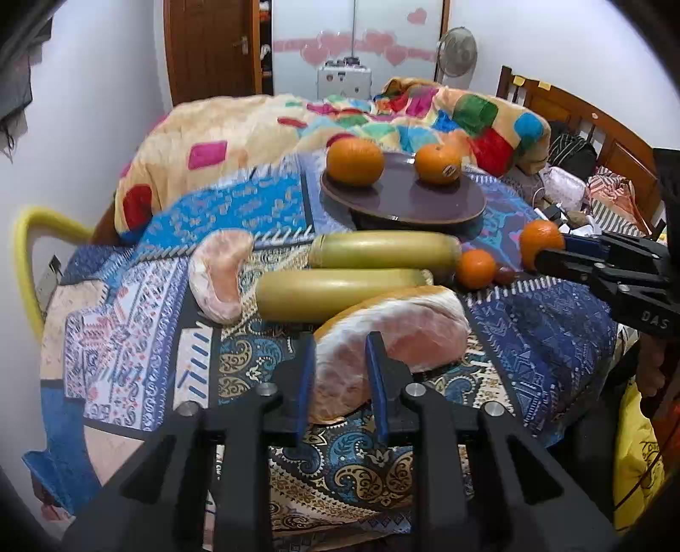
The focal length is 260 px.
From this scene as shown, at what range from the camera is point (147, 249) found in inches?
9.23

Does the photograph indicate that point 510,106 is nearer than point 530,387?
No

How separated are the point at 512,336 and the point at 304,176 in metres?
0.298

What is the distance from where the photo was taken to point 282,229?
0.252 metres

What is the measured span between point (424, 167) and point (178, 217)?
1.013 ft

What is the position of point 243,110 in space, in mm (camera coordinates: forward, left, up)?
(676, 313, 523)

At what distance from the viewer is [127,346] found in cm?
14.9

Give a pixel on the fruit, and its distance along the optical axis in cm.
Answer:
(540, 244), 13.8 cm

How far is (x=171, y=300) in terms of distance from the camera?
18.5cm

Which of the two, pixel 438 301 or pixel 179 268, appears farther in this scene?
pixel 179 268

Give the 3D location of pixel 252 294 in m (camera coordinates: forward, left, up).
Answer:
(0.195, 0.069, -0.016)

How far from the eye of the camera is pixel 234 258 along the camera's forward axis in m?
0.211

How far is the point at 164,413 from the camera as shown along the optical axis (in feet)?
0.397

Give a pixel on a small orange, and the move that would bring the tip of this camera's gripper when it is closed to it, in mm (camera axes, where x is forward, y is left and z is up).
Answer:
[476, 268], offset (51, -104, 39)

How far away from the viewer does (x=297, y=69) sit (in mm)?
1513

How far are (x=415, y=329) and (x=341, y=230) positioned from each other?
0.463ft

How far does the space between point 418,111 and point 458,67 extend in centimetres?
110.3

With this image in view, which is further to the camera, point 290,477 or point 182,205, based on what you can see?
point 182,205

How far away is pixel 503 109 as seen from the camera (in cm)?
53.3
